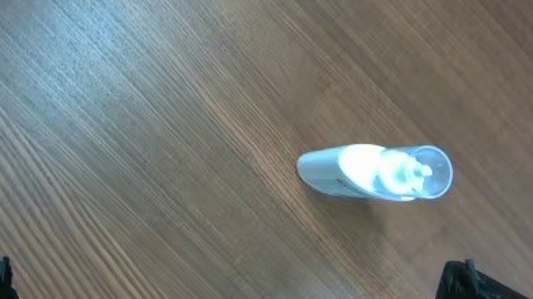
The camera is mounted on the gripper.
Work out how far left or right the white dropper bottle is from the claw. Right: 3.3 inches.
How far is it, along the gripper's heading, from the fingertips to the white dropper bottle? 6.7 inches.
